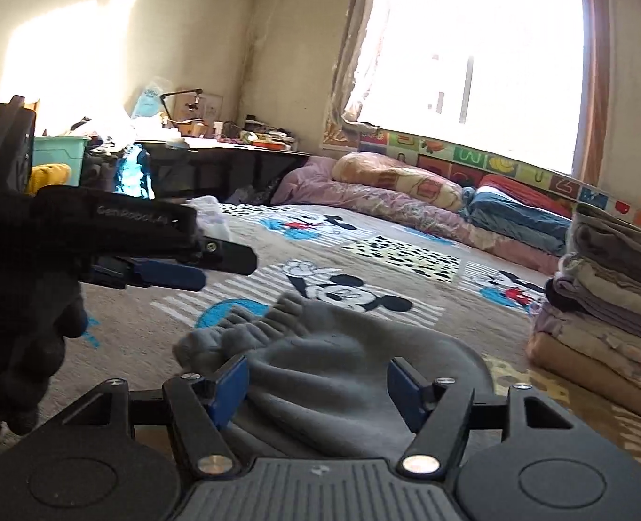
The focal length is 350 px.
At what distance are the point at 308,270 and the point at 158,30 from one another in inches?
69.16

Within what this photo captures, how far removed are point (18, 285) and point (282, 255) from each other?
0.592 meters

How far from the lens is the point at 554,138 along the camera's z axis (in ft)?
4.899

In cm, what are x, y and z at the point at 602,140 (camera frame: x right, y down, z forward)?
(142.2, -63.1, 127.2)

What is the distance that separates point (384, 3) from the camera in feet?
5.162

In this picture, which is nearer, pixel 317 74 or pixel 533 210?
pixel 533 210

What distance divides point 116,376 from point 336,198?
1.262 meters

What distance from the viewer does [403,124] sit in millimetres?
1758

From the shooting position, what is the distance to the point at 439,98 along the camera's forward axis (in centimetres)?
168.0

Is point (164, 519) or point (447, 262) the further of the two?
point (447, 262)

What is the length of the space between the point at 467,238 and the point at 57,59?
1.919 metres

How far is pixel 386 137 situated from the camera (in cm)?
175.0

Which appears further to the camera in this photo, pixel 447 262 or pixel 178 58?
pixel 178 58

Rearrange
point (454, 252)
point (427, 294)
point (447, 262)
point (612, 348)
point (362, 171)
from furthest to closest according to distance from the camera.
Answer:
point (362, 171) > point (454, 252) > point (447, 262) > point (427, 294) > point (612, 348)

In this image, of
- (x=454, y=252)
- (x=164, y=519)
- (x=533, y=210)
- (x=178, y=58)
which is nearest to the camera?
(x=164, y=519)

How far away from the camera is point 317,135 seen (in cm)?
200.7

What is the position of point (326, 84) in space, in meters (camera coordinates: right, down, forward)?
(0.035, -1.049, 1.912)

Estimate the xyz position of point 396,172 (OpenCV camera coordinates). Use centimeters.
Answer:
(32.6, -38.0, 145.6)

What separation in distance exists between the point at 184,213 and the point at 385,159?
1625 millimetres

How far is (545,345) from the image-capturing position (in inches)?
16.34

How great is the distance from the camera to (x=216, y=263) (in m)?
0.165

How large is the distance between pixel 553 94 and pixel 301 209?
5.035 feet

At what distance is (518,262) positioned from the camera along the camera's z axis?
1119mm
